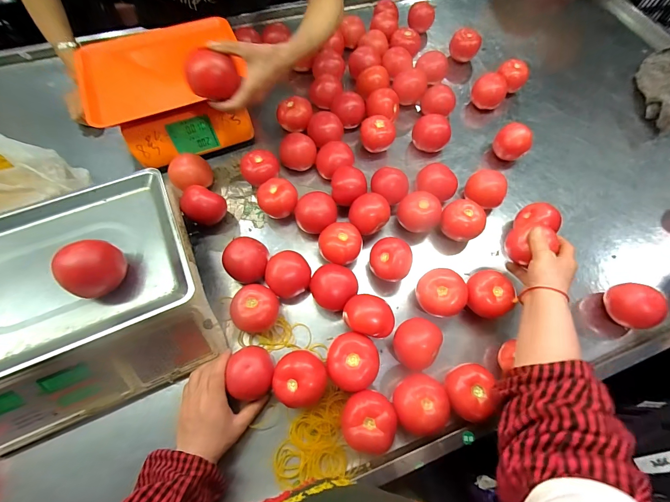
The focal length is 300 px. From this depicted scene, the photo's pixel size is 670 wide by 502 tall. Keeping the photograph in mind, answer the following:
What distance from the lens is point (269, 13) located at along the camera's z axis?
867 mm

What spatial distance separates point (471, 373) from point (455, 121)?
1.819ft

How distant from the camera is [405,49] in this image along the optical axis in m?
0.719

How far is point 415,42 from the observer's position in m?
0.746

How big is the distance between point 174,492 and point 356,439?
0.218 meters

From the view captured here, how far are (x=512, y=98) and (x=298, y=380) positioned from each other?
0.806m

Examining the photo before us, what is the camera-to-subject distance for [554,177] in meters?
0.647

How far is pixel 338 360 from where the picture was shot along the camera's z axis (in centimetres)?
43.0

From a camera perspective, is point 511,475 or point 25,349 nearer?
point 511,475

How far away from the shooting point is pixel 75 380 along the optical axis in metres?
0.419

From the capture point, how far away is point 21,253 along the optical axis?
1.442 ft

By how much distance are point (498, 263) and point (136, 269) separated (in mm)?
599

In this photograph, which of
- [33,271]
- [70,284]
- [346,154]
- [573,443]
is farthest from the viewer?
[346,154]

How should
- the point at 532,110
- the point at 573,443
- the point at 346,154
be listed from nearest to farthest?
the point at 573,443
the point at 346,154
the point at 532,110

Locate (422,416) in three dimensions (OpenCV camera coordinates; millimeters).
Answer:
(115, 219, 394)

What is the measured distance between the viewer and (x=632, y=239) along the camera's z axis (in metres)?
0.586

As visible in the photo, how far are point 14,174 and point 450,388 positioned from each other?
77.1 cm

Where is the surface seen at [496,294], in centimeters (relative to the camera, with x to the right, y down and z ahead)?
(25.4, 6.8, 46.9)

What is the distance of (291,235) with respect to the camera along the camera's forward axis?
582mm

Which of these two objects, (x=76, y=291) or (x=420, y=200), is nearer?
(x=76, y=291)

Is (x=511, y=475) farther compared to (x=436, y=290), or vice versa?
(x=436, y=290)

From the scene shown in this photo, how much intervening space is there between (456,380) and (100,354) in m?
0.492

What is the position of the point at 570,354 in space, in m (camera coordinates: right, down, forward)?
(0.281, 0.124, 0.354)
